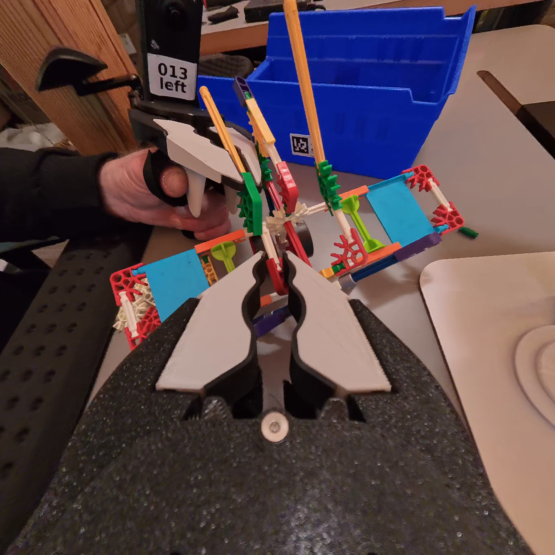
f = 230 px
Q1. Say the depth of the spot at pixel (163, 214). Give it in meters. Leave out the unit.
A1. 0.247

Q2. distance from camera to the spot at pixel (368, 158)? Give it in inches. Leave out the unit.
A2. 11.1

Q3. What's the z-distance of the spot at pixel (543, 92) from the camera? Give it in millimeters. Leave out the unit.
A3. 346

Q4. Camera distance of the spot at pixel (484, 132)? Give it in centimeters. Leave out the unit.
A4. 31.8

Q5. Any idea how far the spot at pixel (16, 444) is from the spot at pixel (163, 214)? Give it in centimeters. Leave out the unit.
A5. 22.2

